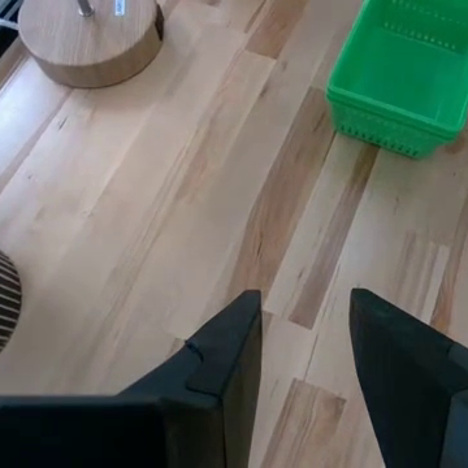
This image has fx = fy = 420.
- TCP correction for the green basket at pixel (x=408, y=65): 13 centimeters right, 7 centimeters up
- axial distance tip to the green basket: 38 centimeters
